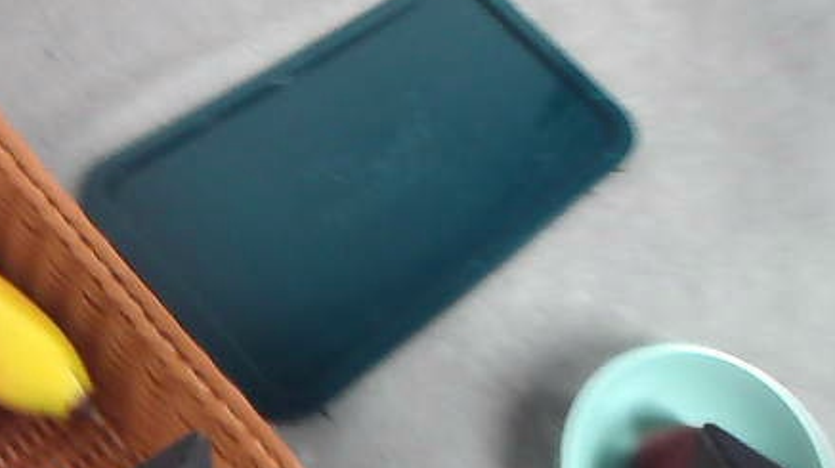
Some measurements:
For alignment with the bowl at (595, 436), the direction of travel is right.
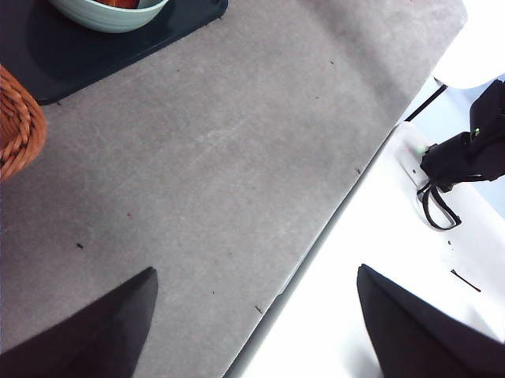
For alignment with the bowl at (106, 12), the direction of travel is left.
